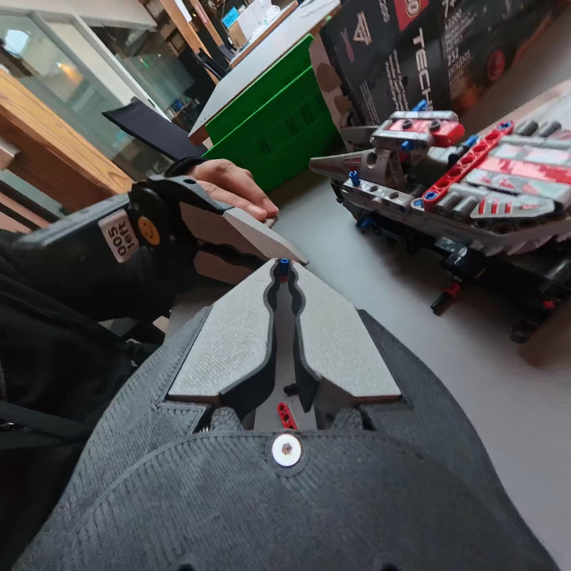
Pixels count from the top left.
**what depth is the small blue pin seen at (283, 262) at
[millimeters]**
136 mm.

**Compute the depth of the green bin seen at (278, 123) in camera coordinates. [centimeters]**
31.1 cm.

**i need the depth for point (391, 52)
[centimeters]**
17.7 cm.

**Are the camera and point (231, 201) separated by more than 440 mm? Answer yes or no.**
No.

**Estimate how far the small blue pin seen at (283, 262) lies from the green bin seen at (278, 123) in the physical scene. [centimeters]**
26.3 cm.

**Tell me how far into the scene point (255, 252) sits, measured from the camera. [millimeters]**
162 mm.

